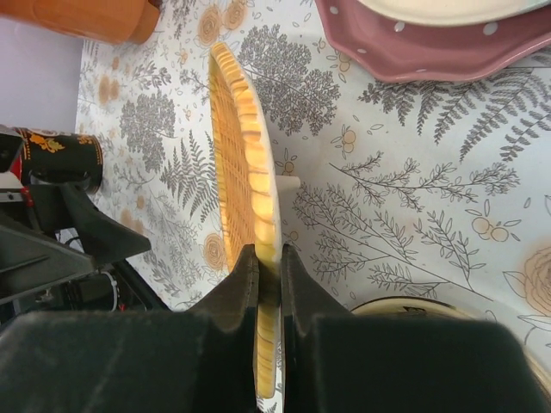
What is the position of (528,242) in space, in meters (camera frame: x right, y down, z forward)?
(0.135, 0.017, 0.179)

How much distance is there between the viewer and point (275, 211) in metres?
0.120

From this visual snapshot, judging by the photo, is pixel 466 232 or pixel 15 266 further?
pixel 15 266

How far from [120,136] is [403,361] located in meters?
0.551

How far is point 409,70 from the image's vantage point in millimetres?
196

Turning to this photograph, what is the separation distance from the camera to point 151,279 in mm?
460

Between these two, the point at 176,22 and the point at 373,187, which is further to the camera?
the point at 176,22

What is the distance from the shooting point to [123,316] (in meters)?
0.034

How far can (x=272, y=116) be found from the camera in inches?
11.74

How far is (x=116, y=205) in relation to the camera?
527 mm

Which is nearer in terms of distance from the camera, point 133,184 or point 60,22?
point 60,22

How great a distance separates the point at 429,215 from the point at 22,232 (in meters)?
0.297

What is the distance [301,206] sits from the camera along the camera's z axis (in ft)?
0.921

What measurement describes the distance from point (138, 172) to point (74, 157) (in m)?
0.134

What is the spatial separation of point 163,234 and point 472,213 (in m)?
0.354

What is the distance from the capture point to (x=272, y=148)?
30.0 cm

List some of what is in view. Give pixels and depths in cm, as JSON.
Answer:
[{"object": "pink dotted plate", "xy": [413, 52], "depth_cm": 20.4}]

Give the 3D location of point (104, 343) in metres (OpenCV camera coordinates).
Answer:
(-0.016, 0.013, 0.032)
